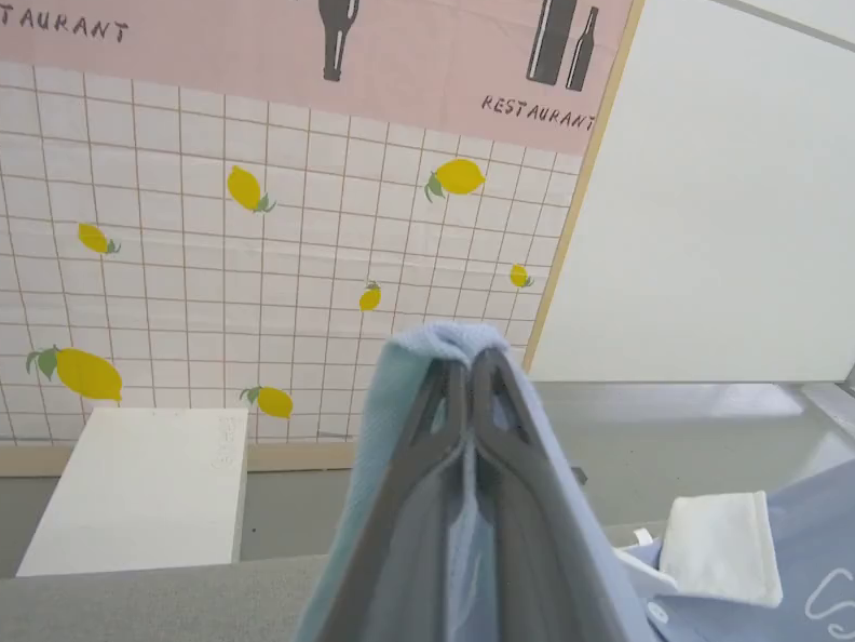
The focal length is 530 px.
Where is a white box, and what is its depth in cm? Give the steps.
Position in the image: (137, 487)
Opposite edges: (55, 489), (245, 489)
Apparent size = 245 - 55 = 190 px
True size ~ 23.4 cm
Distance from the camera = focal length * true size / apparent size = 530 * 23.4 / 190 = 65.3 cm
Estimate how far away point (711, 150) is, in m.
1.039
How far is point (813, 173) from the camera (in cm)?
113.4
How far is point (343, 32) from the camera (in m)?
0.618
